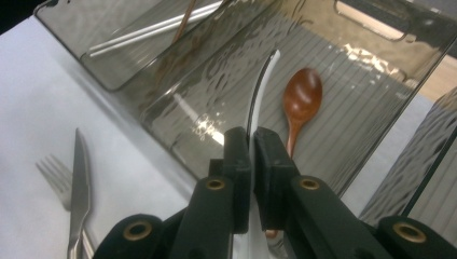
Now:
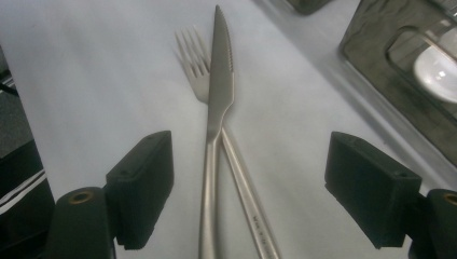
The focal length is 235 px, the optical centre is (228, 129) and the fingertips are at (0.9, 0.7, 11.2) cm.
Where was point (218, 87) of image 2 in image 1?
[77, 199]
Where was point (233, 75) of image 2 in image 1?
[89, 187]
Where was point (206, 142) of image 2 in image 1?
[68, 249]
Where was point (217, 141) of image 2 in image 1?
[78, 245]
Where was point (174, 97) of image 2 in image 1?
[44, 214]
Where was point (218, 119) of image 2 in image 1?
[78, 225]
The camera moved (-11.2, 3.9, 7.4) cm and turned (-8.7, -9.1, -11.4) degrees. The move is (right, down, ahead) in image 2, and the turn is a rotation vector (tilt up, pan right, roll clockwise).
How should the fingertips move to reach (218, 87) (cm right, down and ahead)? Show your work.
Match in image 1: (77, 199)
Lens distortion: small
Without the rotation = (77, 199) rotated by (8.7, 9.1, 11.4) degrees = (122, 133)
Shift in x = 122 - 218 = -96 px
Pixels from centre = 122 - 228 = -106 px
Depth = (focal length * move right - pixels from centre * move ahead) / shift = (235 * (-11.2) - (-106) * 7.4) / (-96) = (-2632 - (-784.4)) / (-96) = -1847.6 / (-96) = 19.2 cm
Right of the camera = (x - centre x) * depth / focal length = (218 - 228) * 19.2 / 235 = -0.8 cm
Down from the camera = (y - centre y) * depth / focal length = (87 - 129) * 19.2 / 235 = -3.4 cm
Offset = (right, down, depth) - fingertips = (-0.8, -3.4, 19.2) - (0.9, 0.7, 11.2) = (-1.7, -4.1, 8.0) cm
Between the fingers? no
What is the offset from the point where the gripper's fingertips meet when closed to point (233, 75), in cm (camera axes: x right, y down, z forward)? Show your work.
Match in image 1: (89, 187)
Lens distortion: small
Without the rotation = (89, 187) rotated by (8.7, 9.1, 11.4) degrees = (133, 125)
Shift in x = 133 - 233 = -100 px
Pixels from centre = 133 - 228 = -95 px
Depth = (focal length * move right - pixels from centre * move ahead) / shift = (235 * (-11.2) - (-95) * 7.4) / (-100) = (-2632 - (-703)) / (-100) = -1929 / (-100) = 19.3 cm
Right of the camera = (x - centre x) * depth / focal length = (233 - 228) * 19.3 / 235 = 0.4 cm
Down from the camera = (y - centre y) * depth / focal length = (75 - 129) * 19.3 / 235 = -4.4 cm
Offset = (right, down, depth) - fingertips = (0.4, -4.4, 19.3) - (0.9, 0.7, 11.2) = (-0.5, -5.1, 8.1) cm
Between the fingers? no
